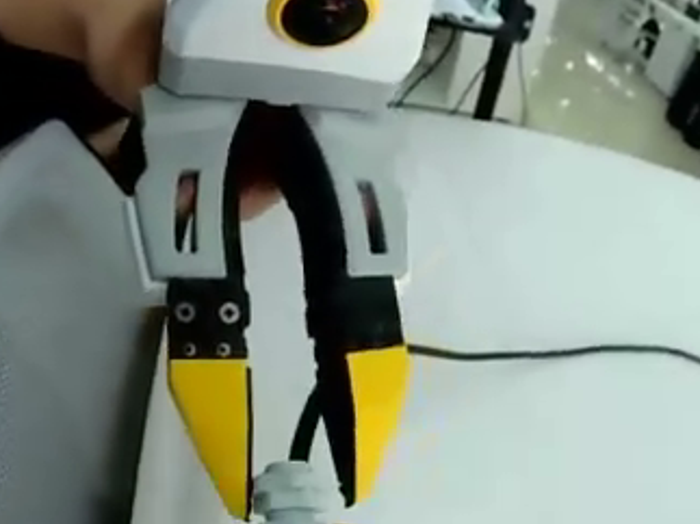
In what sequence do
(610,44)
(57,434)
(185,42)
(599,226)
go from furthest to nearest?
(610,44)
(599,226)
(57,434)
(185,42)

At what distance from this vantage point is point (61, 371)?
0.25 m

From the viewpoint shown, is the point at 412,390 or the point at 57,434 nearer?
the point at 57,434

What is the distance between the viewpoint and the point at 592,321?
15.70 inches

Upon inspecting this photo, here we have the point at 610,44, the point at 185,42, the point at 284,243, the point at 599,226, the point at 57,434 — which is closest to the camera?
the point at 185,42

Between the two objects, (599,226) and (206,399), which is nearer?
(206,399)

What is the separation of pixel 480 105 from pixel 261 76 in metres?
0.68

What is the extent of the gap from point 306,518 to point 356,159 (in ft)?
0.36

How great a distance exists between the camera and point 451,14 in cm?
48.1

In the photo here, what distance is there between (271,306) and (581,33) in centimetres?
447.9

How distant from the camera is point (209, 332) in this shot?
11.5cm

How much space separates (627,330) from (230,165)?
0.42 m

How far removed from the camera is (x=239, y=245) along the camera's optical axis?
13.0cm

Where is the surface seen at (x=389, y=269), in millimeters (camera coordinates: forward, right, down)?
(145, 12, 2)

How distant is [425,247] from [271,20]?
33.6 centimetres

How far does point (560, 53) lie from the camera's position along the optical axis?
3108mm

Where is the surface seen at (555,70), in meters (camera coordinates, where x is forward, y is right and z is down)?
(2.839, 1.499, -1.370)

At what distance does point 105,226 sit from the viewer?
1.006 ft

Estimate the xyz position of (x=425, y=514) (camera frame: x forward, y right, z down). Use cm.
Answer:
(26.7, 5.6, 16.3)

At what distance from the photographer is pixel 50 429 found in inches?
9.16

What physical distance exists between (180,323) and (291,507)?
0.06m

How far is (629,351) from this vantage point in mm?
383
